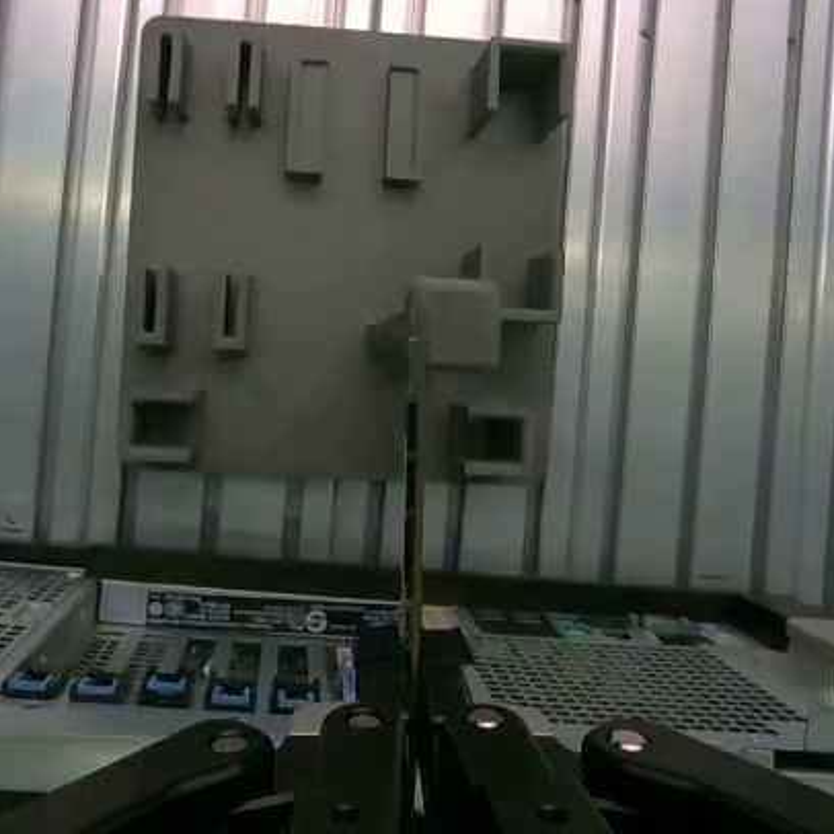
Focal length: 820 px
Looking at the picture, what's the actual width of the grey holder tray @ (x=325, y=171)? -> 198mm
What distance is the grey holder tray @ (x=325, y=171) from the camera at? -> 391mm
